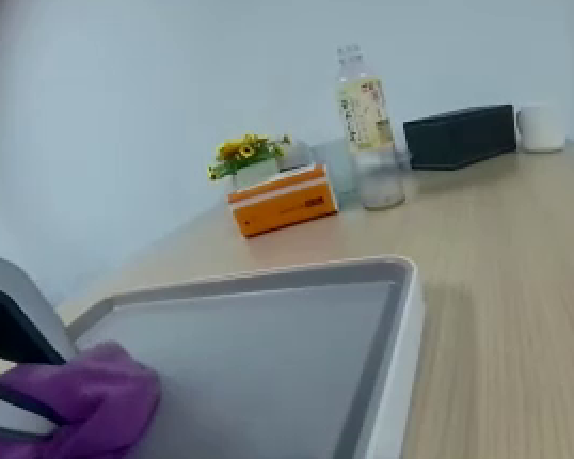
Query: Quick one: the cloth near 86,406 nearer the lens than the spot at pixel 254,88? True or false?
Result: true
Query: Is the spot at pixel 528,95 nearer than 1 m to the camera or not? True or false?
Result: true
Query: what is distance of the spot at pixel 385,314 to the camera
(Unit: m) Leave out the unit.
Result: 0.179
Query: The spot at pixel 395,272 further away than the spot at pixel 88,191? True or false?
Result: false
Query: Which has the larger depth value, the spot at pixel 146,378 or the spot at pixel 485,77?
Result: spot at pixel 485,77
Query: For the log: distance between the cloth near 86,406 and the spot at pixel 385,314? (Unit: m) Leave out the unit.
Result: 0.174
